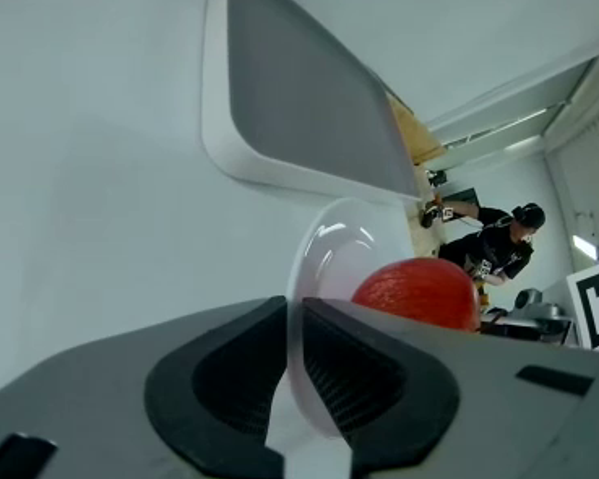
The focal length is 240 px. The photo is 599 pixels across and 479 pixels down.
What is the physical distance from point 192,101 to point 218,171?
0.055 m

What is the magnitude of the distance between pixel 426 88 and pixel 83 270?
1.240 metres

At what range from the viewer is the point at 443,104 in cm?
108.2

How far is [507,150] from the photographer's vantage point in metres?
3.600

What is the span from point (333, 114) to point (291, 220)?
0.161 meters

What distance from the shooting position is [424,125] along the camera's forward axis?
4.185 ft

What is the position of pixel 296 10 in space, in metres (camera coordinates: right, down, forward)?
(-0.001, -0.308, 0.242)

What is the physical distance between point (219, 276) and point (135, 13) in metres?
0.203

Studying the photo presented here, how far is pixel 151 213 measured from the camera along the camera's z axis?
0.118 metres

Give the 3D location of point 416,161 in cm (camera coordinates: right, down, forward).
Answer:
(104.2, -65.2, 197.3)

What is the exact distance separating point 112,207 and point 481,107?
5.600 ft

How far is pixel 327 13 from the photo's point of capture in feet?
1.418

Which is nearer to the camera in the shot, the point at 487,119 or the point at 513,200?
the point at 487,119

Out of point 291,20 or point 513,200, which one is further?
point 513,200

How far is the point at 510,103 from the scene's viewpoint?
1626 millimetres

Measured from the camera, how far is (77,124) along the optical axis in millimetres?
89

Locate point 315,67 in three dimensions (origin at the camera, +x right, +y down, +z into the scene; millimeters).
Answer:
(23, -213, 257)

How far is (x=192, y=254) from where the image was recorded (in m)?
0.132

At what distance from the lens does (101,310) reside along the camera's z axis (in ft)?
0.309

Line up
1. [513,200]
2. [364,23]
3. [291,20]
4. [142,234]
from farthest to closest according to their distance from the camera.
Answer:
[513,200], [364,23], [291,20], [142,234]

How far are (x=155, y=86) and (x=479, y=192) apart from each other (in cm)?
550.6

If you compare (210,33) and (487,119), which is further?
(487,119)

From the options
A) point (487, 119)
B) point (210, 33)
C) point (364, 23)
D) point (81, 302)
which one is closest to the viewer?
point (81, 302)
